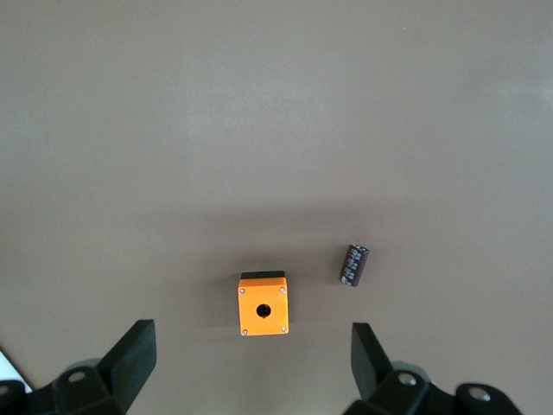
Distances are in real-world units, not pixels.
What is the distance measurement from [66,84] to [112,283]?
314 millimetres

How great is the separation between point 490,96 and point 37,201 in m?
0.72

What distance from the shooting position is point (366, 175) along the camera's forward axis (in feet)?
1.74

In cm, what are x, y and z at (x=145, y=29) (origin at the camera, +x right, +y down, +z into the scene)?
(-19.4, -26.0, 48.2)

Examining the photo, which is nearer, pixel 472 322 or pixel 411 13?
pixel 411 13

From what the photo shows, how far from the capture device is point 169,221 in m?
0.53

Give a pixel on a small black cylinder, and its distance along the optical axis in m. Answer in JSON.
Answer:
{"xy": [354, 264], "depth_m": 0.533}

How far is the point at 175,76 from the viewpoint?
19.47 inches

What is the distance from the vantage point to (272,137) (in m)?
0.52

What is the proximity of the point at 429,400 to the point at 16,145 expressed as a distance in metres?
0.62

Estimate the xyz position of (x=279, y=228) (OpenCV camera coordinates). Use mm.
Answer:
(1, 32, 540)

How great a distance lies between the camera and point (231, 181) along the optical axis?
524mm

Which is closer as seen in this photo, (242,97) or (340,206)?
(242,97)

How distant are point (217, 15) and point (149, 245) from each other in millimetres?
365

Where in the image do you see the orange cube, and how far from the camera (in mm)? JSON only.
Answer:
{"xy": [263, 304], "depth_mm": 509}

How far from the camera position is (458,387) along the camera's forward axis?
10.0 cm

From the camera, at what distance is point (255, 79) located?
499mm

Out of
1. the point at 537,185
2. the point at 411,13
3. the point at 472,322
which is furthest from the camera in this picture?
the point at 472,322

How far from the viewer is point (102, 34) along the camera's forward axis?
48.1cm
